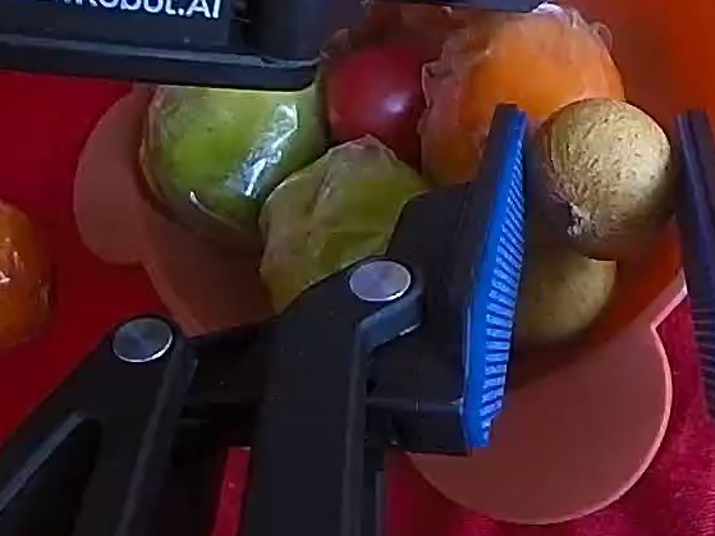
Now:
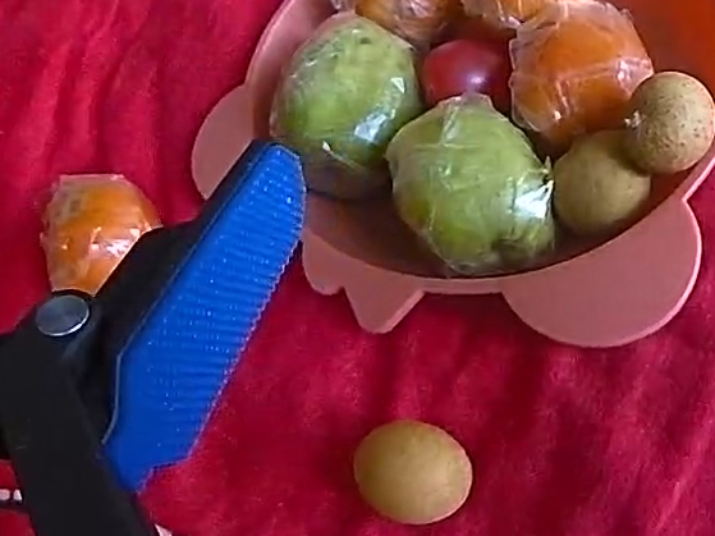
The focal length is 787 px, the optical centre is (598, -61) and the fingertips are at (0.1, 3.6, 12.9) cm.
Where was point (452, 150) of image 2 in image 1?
[324, 233]
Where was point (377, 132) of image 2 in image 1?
[257, 182]
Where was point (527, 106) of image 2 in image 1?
[442, 164]
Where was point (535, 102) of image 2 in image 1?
[451, 159]
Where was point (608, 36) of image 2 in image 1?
[561, 67]
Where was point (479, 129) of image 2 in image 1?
[365, 201]
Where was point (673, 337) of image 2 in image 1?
[626, 516]
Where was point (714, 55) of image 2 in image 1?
out of view
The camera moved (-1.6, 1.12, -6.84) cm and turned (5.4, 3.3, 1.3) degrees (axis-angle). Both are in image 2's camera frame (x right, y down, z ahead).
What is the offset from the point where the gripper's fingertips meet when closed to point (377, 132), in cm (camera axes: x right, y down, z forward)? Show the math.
Match in image 1: (257, 182)
Lens distortion: too large to triangulate
Depth ≈ 20.4 cm
Right of the camera ≈ -6.0 cm
Down from the camera ≈ 5.2 cm
Offset = (right, down, depth) − fingertips = (-6.0, 5.2, 20.4) − (0.1, 3.6, 12.9) = (-6.1, 1.6, 7.5) cm
Between the fingers? no
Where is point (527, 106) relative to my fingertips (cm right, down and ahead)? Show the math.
Match in image 1: (442, 164)
Lens distortion: small
Without the rotation = (442, 164) rotated by (-5.4, -3.3, -1.3) degrees = (395, 255)
Shift in y = 255 − 106 = 149 px
Pixels from centre = 255 − (-61) = 316 px
Depth = (focal length × move down − pixels from centre × move ahead) / shift = (787 × 1.12 − 316 × (-6.84)) / 149 = (881.44 − (-2161.44)) / 149 = 3042.88 / 149 = 20.4 cm
Right of the camera = (x − centre x) × depth / focal length = (527 − 598) × 20.4 / 787 = -1.8 cm
Down from the camera = (y − centre y) × depth / focal length = (106 − (-61)) × 20.4 / 787 = 4.3 cm
Offset = (right, down, depth) − fingertips = (-1.8, 4.3, 20.4) − (0.1, 3.6, 12.9) = (-1.9, 0.7, 7.5) cm
Between the fingers? no
